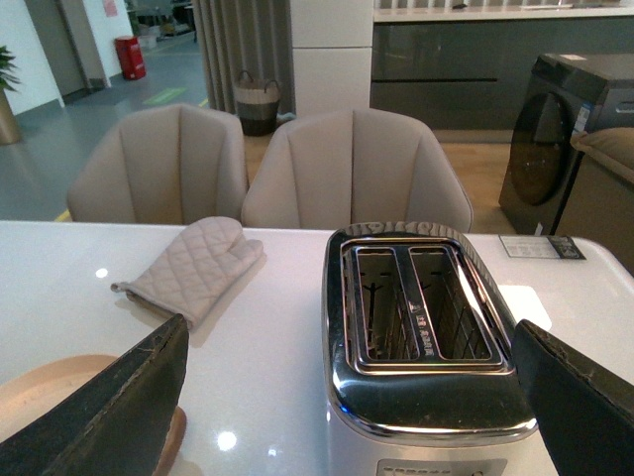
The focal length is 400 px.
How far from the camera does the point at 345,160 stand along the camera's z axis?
3.008 feet

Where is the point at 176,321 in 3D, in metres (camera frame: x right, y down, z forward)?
(-0.034, 0.019, 0.094)

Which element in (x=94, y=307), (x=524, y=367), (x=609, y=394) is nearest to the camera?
(x=609, y=394)

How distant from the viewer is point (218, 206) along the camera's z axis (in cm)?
95.6

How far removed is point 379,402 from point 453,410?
0.151ft

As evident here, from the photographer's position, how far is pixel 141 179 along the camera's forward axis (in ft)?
3.302

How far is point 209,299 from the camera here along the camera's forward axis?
1.898ft

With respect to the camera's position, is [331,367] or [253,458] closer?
[331,367]

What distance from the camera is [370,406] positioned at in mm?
250

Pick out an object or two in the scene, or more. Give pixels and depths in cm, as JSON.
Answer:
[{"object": "small card", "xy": [540, 247], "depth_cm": 72.2}, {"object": "toaster", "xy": [426, 338], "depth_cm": 30.0}]

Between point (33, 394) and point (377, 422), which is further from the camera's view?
point (33, 394)

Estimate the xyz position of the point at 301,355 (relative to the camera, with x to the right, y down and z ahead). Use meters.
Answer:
(-0.021, 0.151, 0.527)

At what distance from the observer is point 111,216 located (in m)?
0.996

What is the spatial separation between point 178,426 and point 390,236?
12.00 inches

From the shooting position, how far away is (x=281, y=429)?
0.438 meters

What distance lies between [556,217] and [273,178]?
145.4cm

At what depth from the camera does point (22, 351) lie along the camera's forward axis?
537 mm

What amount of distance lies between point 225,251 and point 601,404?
25.63 inches
